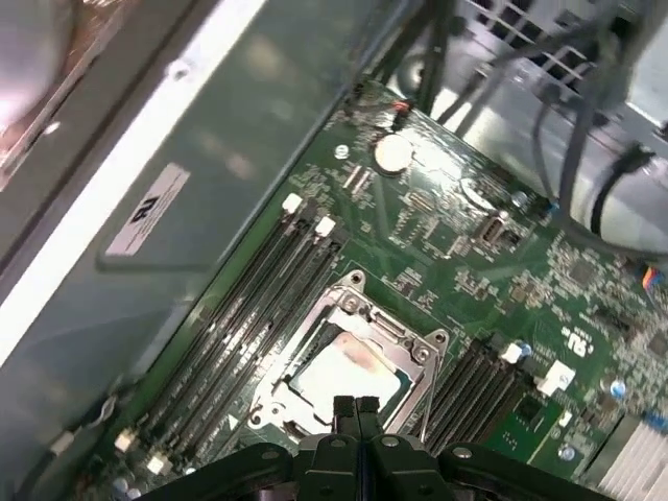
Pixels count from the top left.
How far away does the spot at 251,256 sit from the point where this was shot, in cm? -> 22.4 centimeters
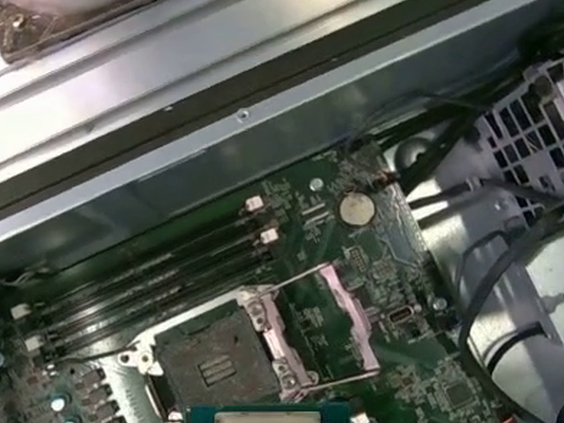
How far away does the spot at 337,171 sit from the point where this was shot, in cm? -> 34.9 centimeters
